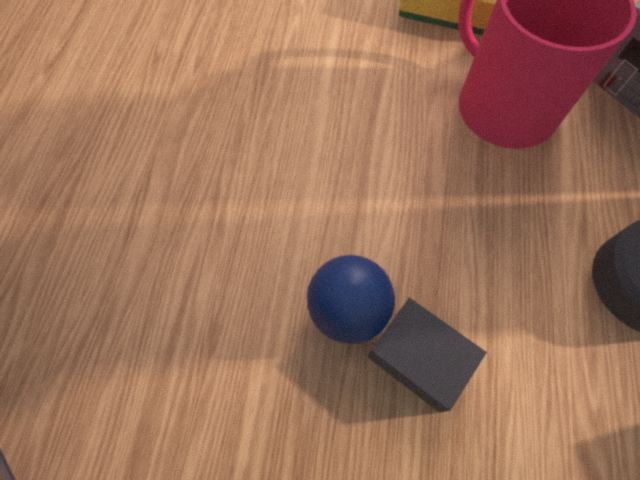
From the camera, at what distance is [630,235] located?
29.2 centimetres

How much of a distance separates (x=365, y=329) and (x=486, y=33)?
0.739 feet

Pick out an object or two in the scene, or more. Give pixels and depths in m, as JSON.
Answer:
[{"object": "block", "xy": [427, 356], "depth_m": 0.270}]

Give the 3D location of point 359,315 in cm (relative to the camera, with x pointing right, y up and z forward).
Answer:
(2.3, -4.4, 25.8)

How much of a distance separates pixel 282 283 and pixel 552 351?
0.623 feet

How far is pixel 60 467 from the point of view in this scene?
0.903ft

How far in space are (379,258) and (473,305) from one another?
7.3 centimetres

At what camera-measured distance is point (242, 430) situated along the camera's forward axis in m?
0.282

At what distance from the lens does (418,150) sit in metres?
0.364

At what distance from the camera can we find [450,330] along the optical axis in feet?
0.904

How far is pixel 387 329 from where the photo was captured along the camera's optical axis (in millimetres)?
277

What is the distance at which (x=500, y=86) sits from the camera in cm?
31.7

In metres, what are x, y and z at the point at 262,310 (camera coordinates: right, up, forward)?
(-0.041, -0.050, 0.313)

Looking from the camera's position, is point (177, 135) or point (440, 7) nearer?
point (177, 135)

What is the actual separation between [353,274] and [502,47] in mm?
184

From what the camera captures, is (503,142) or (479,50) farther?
(503,142)

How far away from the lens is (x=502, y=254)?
1.070 feet

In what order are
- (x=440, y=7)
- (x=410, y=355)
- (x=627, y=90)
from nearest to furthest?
1. (x=410, y=355)
2. (x=627, y=90)
3. (x=440, y=7)
